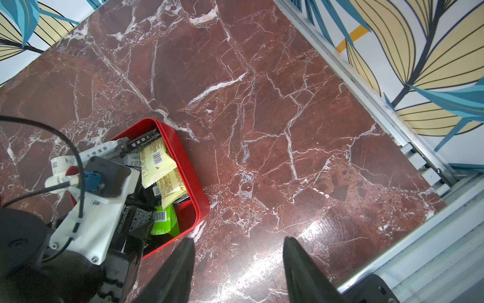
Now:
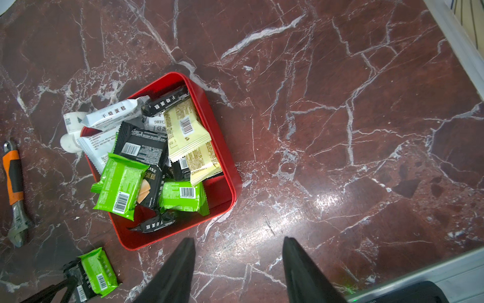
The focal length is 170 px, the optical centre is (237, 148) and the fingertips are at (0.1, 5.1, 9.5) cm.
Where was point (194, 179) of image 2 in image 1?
[165, 203]
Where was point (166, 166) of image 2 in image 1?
[141, 194]
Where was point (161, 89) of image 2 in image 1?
[137, 131]
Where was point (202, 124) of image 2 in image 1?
[170, 155]
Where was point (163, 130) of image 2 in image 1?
[139, 164]
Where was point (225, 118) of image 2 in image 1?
[193, 151]
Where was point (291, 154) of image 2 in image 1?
[248, 175]
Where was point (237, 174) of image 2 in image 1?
[205, 197]
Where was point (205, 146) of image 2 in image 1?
[174, 173]
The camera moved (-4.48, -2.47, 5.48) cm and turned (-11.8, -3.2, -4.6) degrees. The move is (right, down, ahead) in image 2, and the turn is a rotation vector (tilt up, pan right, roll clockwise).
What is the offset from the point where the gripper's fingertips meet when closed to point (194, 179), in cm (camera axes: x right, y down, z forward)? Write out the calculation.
In image 1: (165, 203)
Lens distortion: small, but non-square pixels can throw off triangulation
Estimated depth ≈ 23.3 cm
Right of the camera ≈ -5.9 cm
Down from the camera ≈ 3.9 cm
Offset = (right, down, depth) - fingertips = (-5.9, 3.9, 23.3) - (0.1, 5.1, 9.5) = (-6.0, -1.2, 13.8) cm
Would the fingertips close on that exact spot? no
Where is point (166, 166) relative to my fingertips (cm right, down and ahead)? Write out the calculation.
In image 1: (141, 194)
Lens distortion: small, but non-square pixels can throw off triangulation
Estimated depth ≈ 25.9 cm
Right of the camera ≈ -10.9 cm
Down from the camera ≈ 2.4 cm
Offset = (right, down, depth) - fingertips = (-10.9, 2.4, 25.9) - (0.1, 5.1, 9.5) = (-11.0, -2.7, 16.4) cm
Would the fingertips close on that exact spot? no
